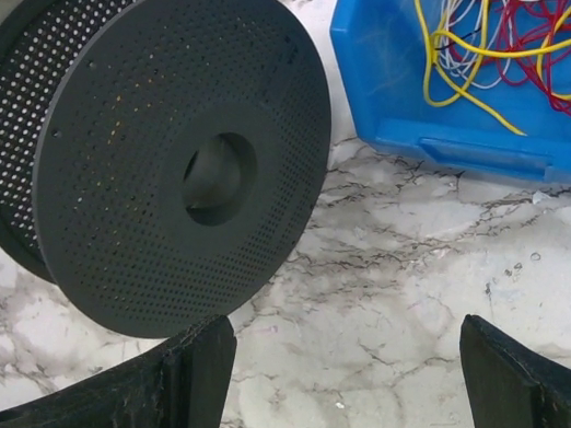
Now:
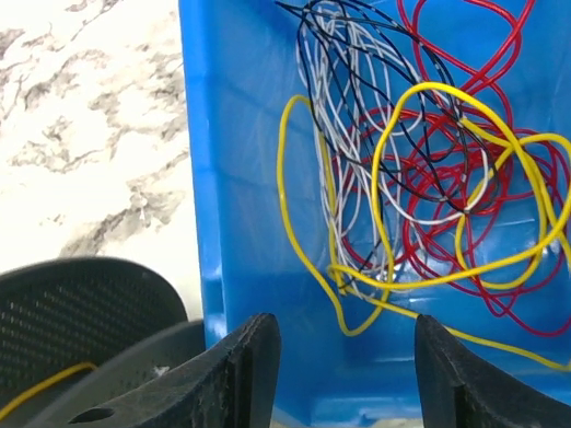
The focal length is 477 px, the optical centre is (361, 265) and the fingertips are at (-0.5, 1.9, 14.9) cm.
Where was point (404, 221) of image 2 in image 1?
[506, 19]
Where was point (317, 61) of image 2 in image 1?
out of view
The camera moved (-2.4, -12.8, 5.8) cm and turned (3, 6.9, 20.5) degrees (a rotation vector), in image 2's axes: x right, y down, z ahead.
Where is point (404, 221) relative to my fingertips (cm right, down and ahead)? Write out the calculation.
Match in image 1: (506, 19)
Lens distortion: small
With the camera's turn undone = (506, 19) rotated by (-3, -6.9, -20.5) degrees = (358, 30)
Parallax in y = 30 - 221 = -191 px
Pixels from centre = 30 - 265 = -235 px
Depth = (focal length · move down - pixels from centre · move ahead) / parallax = (477 · (-12.8) - (-235) · 5.8) / (-191) = (-6105.6 - (-1363)) / (-191) = -4742.6 / (-191) = 24.8 cm
Right of the camera = (x - centre x) · depth / focal length = (404 - 361) · 24.8 / 477 = 2.2 cm
Down from the camera = (y - centre y) · depth / focal length = (221 - 265) · 24.8 / 477 = -2.3 cm
From the fingertips = (right, down, depth) - fingertips = (2.2, -2.3, 24.8) - (-0.5, 1.9, 14.9) = (2.7, -4.2, 9.9) cm
Between the fingers? no
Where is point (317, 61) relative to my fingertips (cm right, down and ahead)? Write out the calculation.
Match in image 1: out of view, so can't triangulate
Depth ≈ 25.3 cm
Right of the camera = (x - centre x) · depth / focal length = (317 - 361) · 25.3 / 477 = -2.3 cm
Down from the camera = (y - centre y) · depth / focal length = (61 - 265) · 25.3 / 477 = -10.8 cm
From the fingertips = (right, down, depth) - fingertips = (-2.3, -10.8, 25.3) - (-0.5, 1.9, 14.9) = (-1.8, -12.7, 10.4) cm
Between the fingers? no
